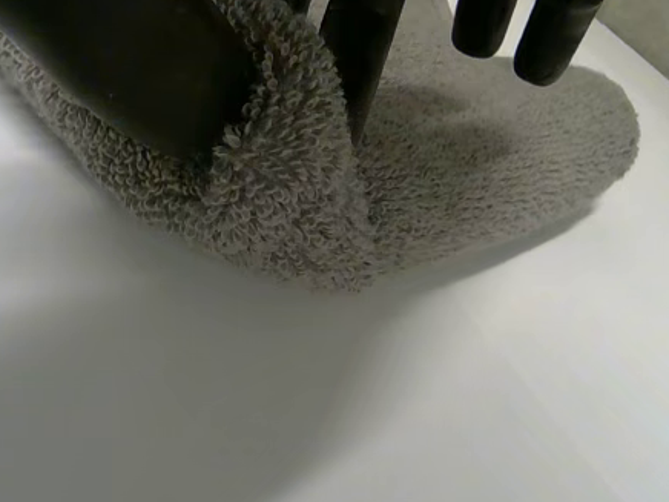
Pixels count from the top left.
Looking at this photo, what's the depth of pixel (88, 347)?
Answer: 0.198 m.
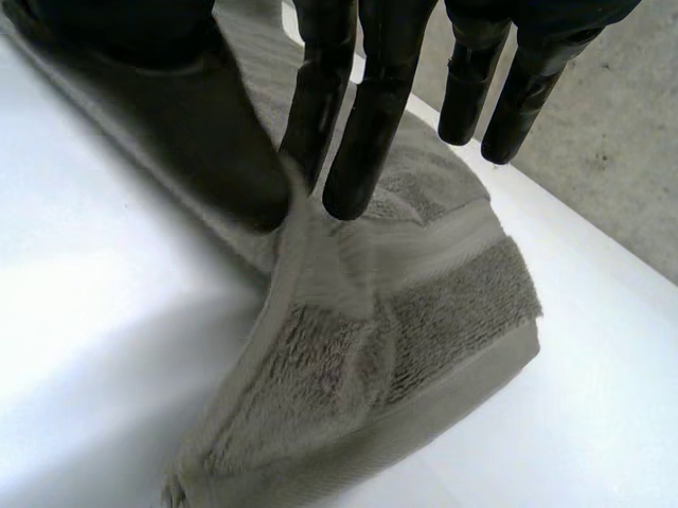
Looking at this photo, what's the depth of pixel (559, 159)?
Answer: 0.591 m.
